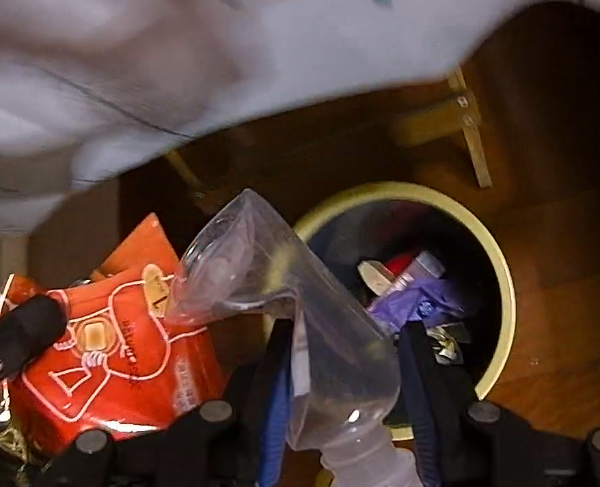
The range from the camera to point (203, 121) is sixteen centimetres.
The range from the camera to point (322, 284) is twelve centimetres.
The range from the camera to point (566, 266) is forty-eight centimetres.
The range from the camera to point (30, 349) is twelve centimetres.
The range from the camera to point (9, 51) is ten centimetres.
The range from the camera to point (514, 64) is fifty-four centimetres.
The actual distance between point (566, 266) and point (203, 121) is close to fifty-two centimetres.
